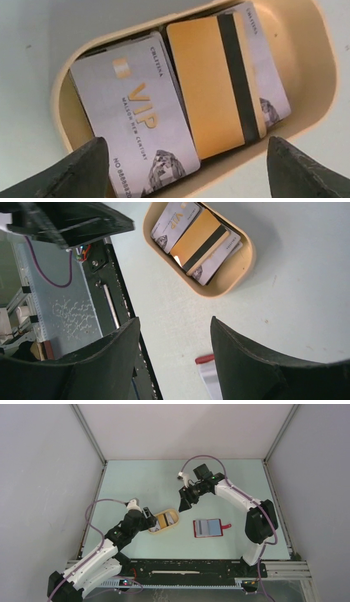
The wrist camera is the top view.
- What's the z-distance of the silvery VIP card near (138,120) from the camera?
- ~21.8 cm.
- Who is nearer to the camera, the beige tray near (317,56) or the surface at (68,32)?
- The surface at (68,32).
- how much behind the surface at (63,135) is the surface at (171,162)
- ~3.9 cm.
